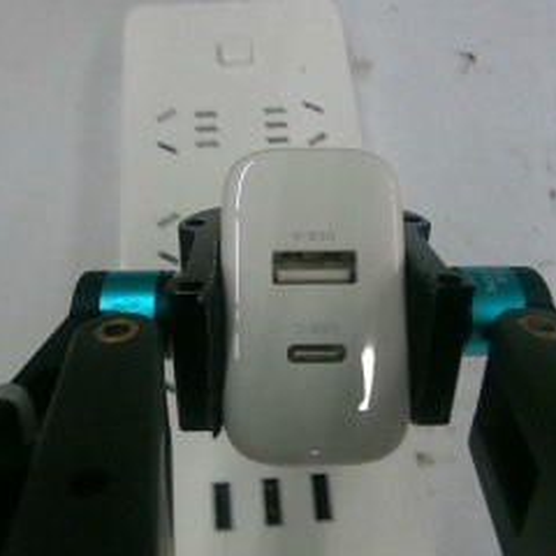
> To grasp the white charger located at (311, 209), what opening width is needed in metres? A rough figure will do. Digits only.
0.03
> Along the viewing direction, how far away is the white charger located at (311, 209) in metres? A rough figure will do. Digits only.
0.10
> How long is the white charger located at (311, 209) from one end to the other in metres? A rough figure will do. Digits only.
0.06
